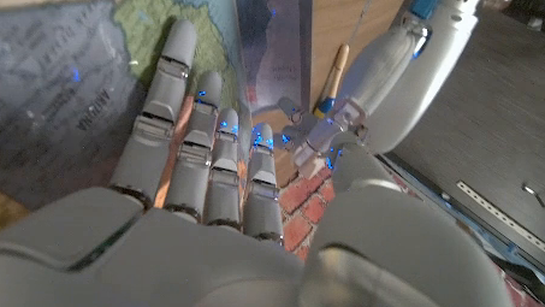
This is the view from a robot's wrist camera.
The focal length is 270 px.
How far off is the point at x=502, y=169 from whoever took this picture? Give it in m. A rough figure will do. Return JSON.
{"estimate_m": 1.5}
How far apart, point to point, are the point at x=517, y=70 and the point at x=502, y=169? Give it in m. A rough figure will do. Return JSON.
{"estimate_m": 0.5}
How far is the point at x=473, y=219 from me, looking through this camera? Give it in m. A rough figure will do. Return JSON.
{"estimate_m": 1.7}
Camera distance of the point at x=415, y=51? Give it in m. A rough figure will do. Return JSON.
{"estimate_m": 0.2}
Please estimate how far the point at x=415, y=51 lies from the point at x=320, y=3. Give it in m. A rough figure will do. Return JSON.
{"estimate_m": 0.2}
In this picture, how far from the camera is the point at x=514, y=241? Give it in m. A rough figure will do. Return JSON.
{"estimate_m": 1.6}
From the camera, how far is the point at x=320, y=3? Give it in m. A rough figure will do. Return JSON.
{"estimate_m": 0.4}
